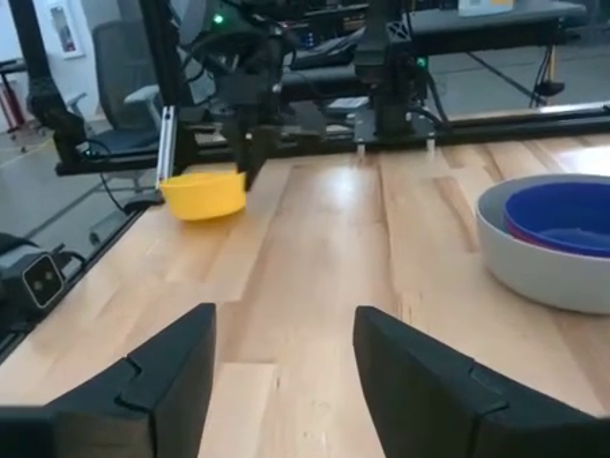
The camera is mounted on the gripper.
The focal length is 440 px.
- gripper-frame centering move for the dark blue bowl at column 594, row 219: 28.6 cm right / 5.6 cm down
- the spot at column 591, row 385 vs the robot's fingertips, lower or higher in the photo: lower
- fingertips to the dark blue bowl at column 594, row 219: 39.6 cm
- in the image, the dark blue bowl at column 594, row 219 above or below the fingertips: above
